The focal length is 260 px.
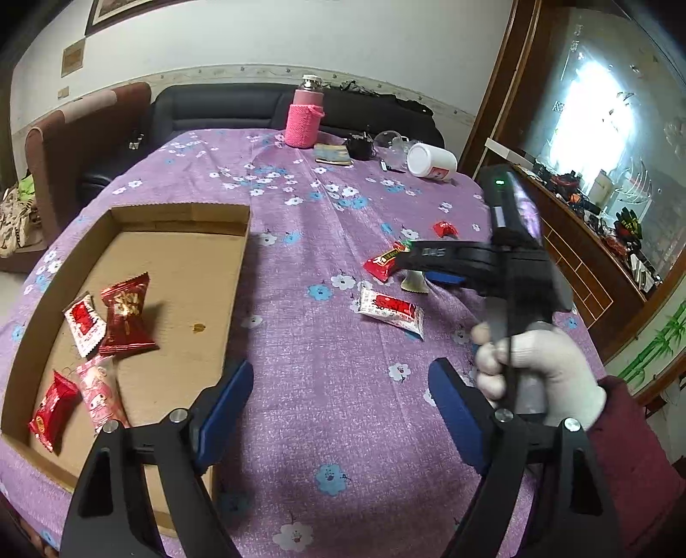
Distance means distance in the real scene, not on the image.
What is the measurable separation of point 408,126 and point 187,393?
170.7 centimetres

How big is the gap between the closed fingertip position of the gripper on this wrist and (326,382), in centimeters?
8.1

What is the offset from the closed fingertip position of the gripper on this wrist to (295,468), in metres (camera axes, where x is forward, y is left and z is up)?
(0.017, 0.031, -0.087)

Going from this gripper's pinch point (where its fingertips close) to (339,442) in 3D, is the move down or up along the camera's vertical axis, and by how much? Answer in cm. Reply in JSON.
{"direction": "down", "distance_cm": 7.6}

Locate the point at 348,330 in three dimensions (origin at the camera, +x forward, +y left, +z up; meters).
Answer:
(0.242, -0.007, -0.038)

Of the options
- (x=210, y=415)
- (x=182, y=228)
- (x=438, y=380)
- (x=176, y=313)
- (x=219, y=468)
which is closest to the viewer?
(x=210, y=415)

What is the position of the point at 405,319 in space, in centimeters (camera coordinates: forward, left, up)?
(25.0, -6.2, -3.0)

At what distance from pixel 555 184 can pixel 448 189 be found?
0.812 meters

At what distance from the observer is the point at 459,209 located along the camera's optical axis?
51.0cm

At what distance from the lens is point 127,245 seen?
0.242 m

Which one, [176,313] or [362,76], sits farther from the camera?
[362,76]

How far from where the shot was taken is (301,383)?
0.640 ft

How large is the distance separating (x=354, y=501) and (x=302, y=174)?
48.4 centimetres

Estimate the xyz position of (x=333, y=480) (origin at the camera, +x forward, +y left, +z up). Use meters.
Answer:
(0.146, 0.005, -0.131)

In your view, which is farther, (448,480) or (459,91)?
(459,91)

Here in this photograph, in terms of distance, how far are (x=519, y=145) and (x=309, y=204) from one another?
5.010 ft

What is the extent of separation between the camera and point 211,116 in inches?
45.23

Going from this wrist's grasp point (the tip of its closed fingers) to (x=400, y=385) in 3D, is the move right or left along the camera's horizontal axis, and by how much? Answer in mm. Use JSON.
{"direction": "right", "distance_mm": 51}

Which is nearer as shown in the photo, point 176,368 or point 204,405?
point 204,405

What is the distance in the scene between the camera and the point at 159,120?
1.045 meters

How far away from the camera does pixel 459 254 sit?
182 mm

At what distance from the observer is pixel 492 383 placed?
6.55 inches

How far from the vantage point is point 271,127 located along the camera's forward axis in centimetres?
124.1

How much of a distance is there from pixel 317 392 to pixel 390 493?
9.8cm

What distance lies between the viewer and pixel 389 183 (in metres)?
0.511

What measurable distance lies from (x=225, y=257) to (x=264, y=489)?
22.7 cm

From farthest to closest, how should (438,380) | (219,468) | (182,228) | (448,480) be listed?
(182,228) > (448,480) > (219,468) > (438,380)
